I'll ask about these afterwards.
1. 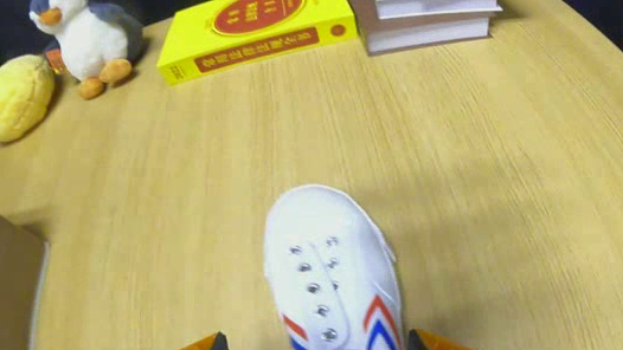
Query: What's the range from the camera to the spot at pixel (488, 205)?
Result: 28.1 centimetres
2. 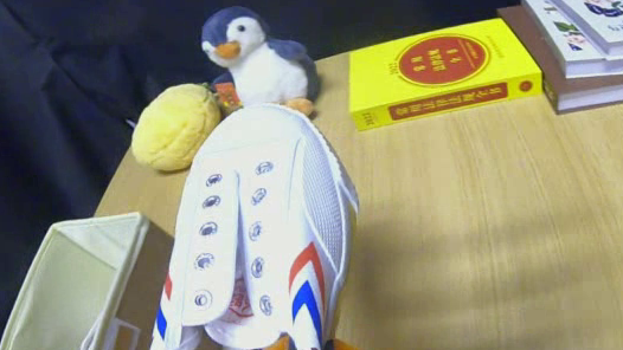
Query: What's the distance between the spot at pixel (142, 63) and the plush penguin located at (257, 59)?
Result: 54.2 centimetres
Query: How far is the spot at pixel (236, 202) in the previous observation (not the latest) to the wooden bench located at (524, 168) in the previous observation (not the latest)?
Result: 25.4 centimetres
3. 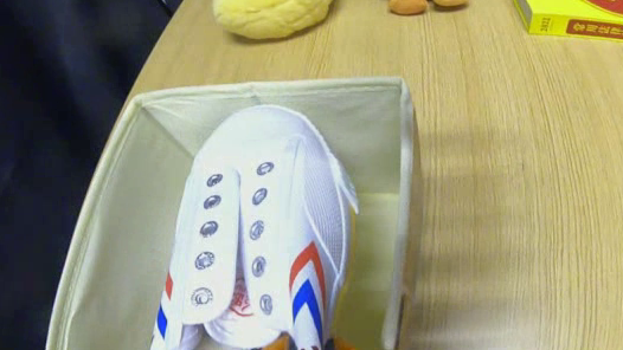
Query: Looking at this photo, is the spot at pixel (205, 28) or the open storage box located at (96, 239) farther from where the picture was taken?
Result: the spot at pixel (205, 28)
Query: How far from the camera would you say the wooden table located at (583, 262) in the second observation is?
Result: 27.8 centimetres
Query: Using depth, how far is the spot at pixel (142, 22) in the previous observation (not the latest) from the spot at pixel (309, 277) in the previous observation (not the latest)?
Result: 90.2 centimetres
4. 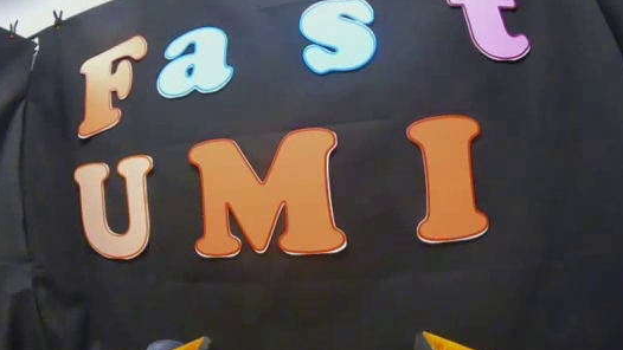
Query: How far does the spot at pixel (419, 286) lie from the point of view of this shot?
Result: 76.1 centimetres
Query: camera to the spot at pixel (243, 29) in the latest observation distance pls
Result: 94.0 centimetres
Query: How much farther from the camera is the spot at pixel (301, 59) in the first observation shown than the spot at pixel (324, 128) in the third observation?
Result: 21.1 centimetres
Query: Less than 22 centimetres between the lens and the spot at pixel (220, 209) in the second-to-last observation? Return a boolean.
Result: true
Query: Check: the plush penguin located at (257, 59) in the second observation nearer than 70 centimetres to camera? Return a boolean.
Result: true
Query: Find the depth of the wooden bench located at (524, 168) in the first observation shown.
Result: 29.3 centimetres
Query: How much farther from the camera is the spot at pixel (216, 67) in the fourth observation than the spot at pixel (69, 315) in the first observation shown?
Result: 63.8 centimetres
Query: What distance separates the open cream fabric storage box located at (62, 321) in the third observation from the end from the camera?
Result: 36.7 centimetres
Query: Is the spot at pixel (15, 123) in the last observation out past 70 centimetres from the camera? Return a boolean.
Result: true
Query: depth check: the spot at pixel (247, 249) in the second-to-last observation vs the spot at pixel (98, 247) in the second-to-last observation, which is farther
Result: the spot at pixel (98, 247) in the second-to-last observation
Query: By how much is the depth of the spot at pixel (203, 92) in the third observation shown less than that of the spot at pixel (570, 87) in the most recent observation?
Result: 51.4 centimetres
